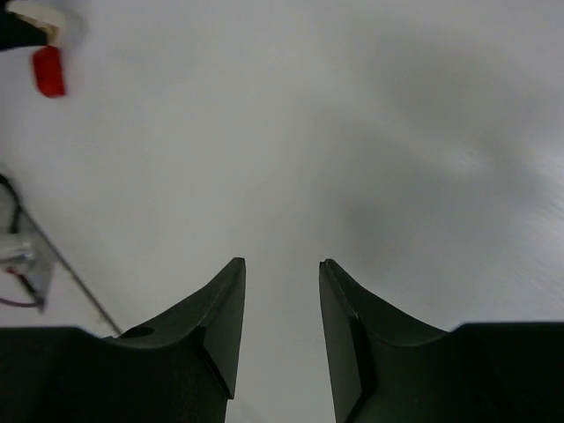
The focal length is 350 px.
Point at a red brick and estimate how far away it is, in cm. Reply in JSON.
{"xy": [48, 70], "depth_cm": 42.4}
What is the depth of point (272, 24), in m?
0.28
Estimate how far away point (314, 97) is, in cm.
27.6
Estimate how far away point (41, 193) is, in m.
0.53
